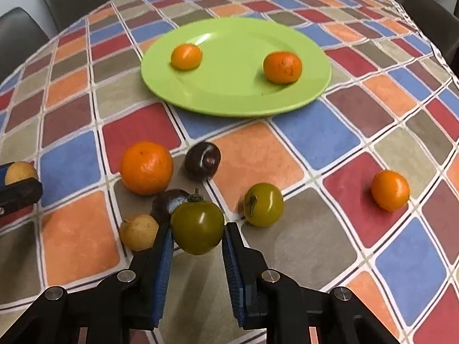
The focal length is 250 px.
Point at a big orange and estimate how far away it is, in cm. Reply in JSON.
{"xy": [146, 167], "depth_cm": 16.4}
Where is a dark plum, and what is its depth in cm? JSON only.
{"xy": [202, 159], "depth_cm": 17.5}
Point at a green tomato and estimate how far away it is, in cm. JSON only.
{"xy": [197, 227], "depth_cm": 10.9}
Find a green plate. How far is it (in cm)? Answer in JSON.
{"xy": [234, 89], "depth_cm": 24.1}
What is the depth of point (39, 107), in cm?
28.1
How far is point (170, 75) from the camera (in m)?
0.255
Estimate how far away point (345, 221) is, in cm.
15.4
